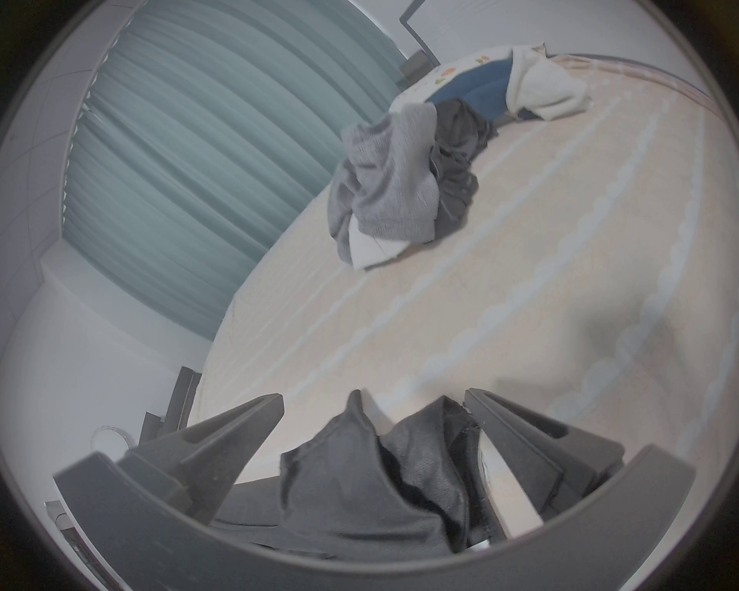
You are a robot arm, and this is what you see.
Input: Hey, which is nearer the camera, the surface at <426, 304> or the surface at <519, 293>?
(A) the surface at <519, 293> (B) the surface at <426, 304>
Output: A
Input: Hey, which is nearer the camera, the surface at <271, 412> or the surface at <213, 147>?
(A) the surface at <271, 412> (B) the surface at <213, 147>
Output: A
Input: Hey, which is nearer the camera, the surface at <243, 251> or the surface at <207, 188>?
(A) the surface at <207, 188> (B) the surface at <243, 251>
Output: A
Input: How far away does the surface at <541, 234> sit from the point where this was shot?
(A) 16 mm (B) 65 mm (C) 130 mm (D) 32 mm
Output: C
